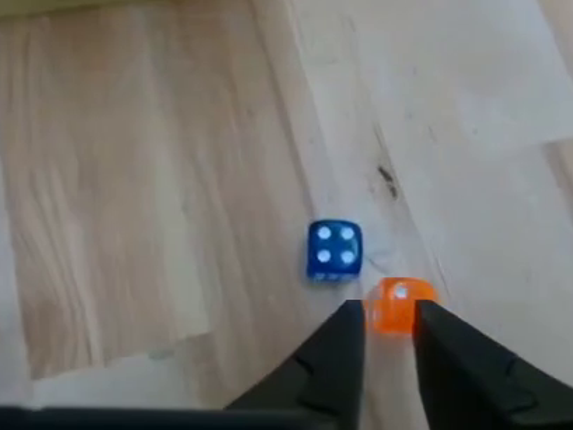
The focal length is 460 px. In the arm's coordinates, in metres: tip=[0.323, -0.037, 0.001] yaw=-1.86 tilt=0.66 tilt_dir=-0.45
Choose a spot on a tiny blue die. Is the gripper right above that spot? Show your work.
Tiny blue die: pixel (335, 236)
Spot straight below the gripper: (385, 320)
Error right in the image ≈ -0.013 m
Error up in the image ≈ 0.020 m
Image right, in the arm's axes = (cos(yaw), sin(yaw)) = (cos(-1.86), sin(-1.86)) = (-0.285, -0.958)
Image up, in the arm's axes = (-sin(yaw), cos(yaw)) = (0.958, -0.285)
Move = error right * image right + error up * image up = -0.013 * (-0.285, -0.958) + 0.020 * (0.958, -0.285) = (0.023, 0.007) m
New position = tip + move = (0.323, -0.037) + (0.023, 0.007) = (0.346, -0.030) m
Length of the move = sqrt(0.023^2 + 0.007^2) = 0.024 m
Lined up (within 0.02 m)? 0.024 >= 0.02, so no
